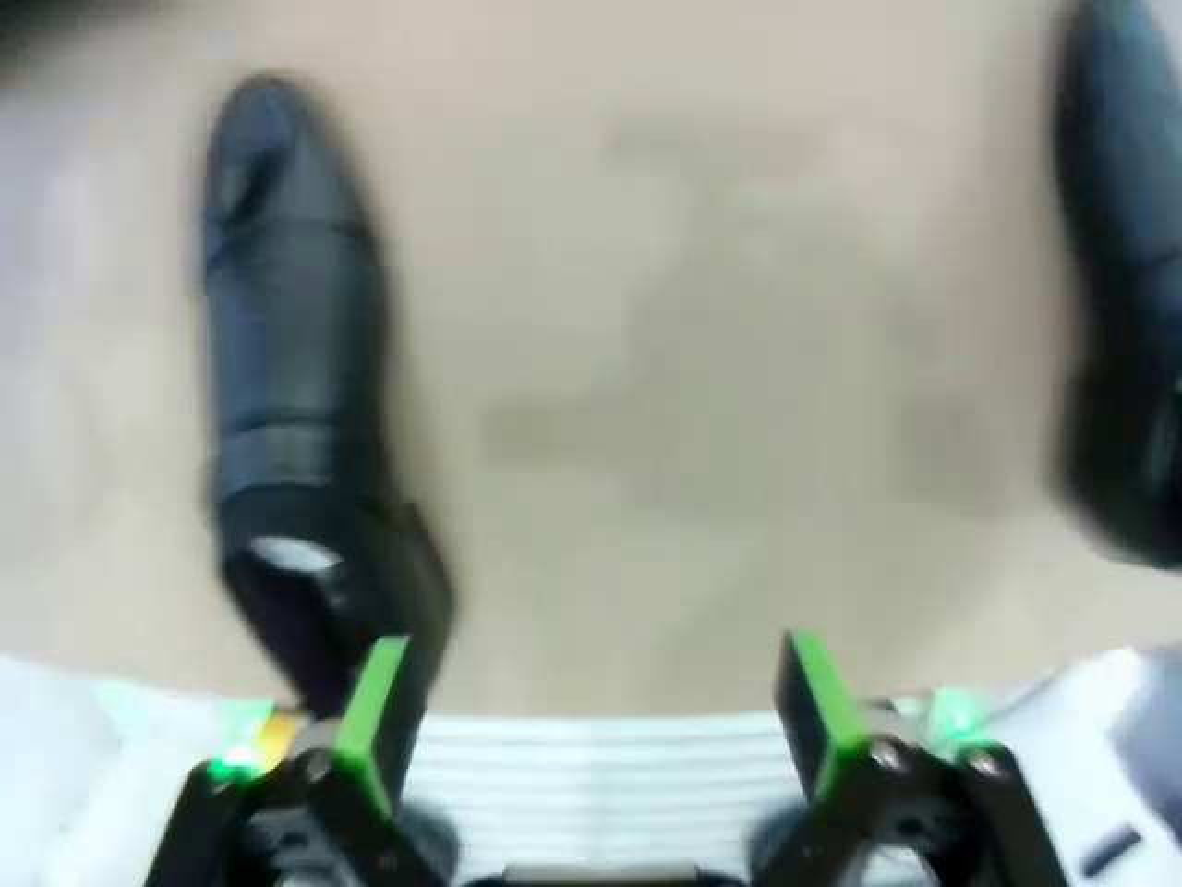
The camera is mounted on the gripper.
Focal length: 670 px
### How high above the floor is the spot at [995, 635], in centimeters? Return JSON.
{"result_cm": 0.0}

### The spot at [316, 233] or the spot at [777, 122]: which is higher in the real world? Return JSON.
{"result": "spot at [316, 233]"}

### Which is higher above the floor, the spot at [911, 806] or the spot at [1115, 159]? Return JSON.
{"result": "spot at [911, 806]"}

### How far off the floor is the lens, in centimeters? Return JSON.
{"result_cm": 27.2}

